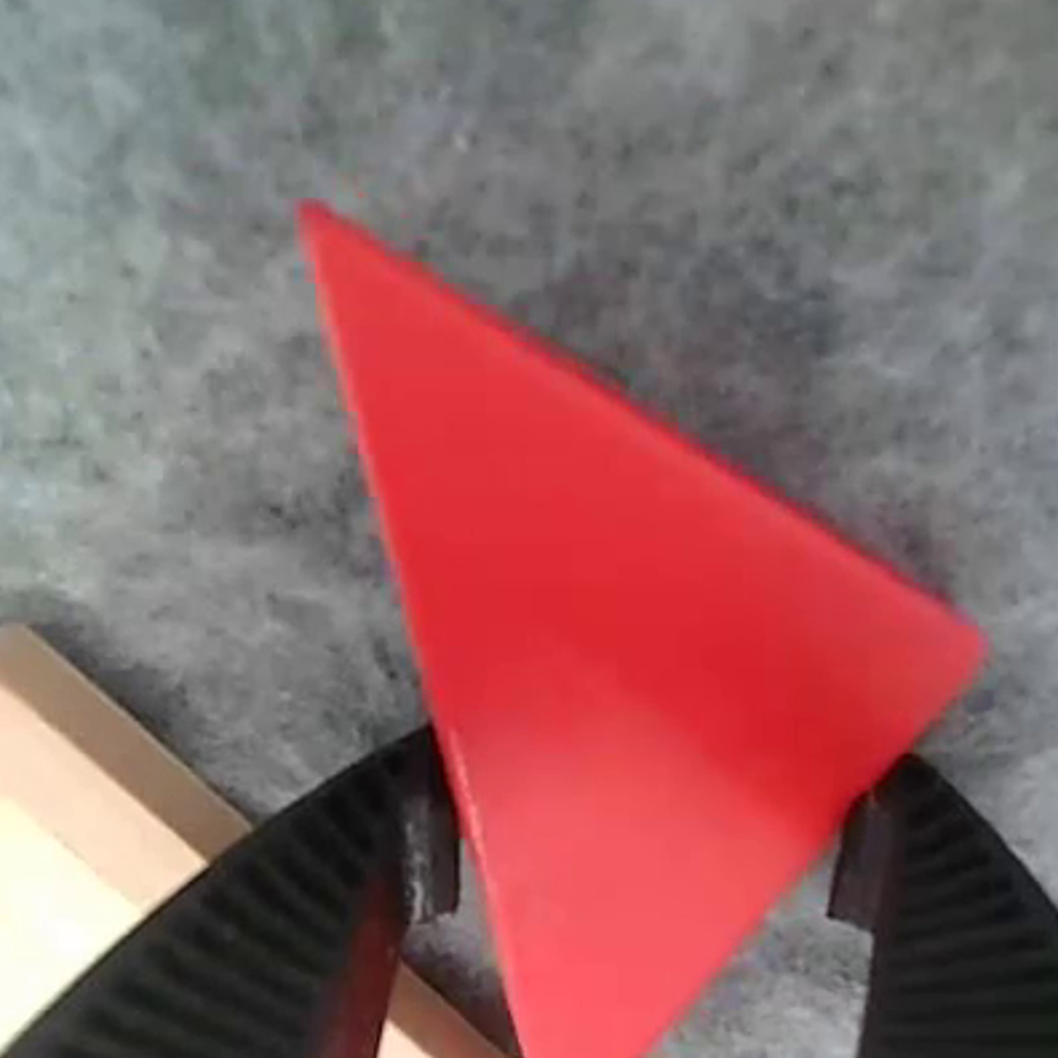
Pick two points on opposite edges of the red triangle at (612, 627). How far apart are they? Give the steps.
Real size ~ 4.0 cm
Edges: (425, 678), (868, 558)
Size in pixels = sqrt((868 - 425)**2 + (678 - 558)**2) = 459 px
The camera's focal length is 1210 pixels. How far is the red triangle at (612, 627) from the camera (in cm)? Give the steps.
Depth = focal length * real size / size in pixels = 1210 * 4.0 / 459 = 10.5 cm
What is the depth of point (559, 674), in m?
0.106
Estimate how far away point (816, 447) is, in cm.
10.6
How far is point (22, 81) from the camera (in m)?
0.098
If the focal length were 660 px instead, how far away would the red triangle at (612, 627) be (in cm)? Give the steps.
Depth = focal length * real size / size in pixels = 660 * 4.0 / 459 = 5.8 cm
